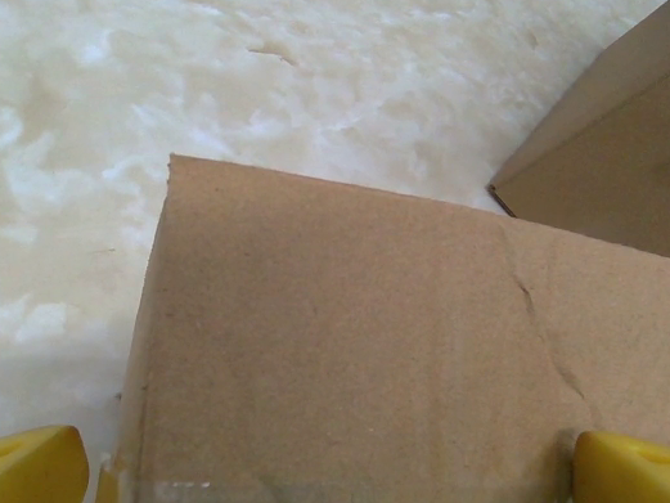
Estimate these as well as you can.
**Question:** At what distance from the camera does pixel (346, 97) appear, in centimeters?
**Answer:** It's roughly 30.8 cm from the lens.

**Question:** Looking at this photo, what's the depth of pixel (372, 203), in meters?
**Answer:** It's 0.094 m away.

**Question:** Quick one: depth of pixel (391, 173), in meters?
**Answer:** Approximately 0.299 m.

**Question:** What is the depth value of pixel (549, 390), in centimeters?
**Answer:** Maybe 9.2 cm.

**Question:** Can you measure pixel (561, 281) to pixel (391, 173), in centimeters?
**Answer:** Roughly 20.3 cm.

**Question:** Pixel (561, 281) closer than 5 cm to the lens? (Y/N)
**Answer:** N

